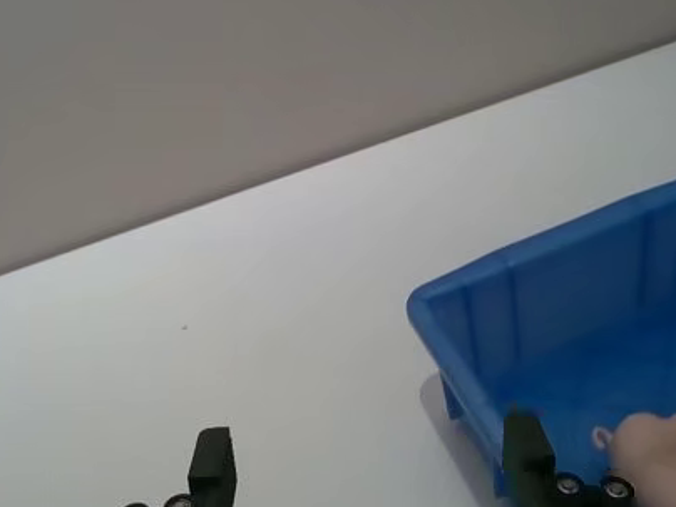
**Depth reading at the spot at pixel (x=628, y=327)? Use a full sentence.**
The distance from the camera to the spot at pixel (x=628, y=327) is 0.343 m.

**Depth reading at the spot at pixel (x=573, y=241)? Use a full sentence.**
The distance from the camera to the spot at pixel (x=573, y=241) is 0.305 m.

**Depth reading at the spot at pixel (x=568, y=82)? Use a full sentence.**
The distance from the camera to the spot at pixel (x=568, y=82) is 0.553 m.

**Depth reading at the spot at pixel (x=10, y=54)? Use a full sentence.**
The distance from the camera to the spot at pixel (x=10, y=54) is 0.431 m.

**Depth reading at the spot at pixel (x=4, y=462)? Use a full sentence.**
The distance from the camera to the spot at pixel (x=4, y=462) is 0.367 m.

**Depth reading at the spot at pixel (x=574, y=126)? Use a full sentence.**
The distance from the camera to the spot at pixel (x=574, y=126) is 0.504 m.

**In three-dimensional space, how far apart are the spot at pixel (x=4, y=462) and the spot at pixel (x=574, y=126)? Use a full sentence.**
The distance from the spot at pixel (x=4, y=462) to the spot at pixel (x=574, y=126) is 0.446 m.

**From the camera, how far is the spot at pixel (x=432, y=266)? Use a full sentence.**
The camera is separated from the spot at pixel (x=432, y=266) by 0.418 m.

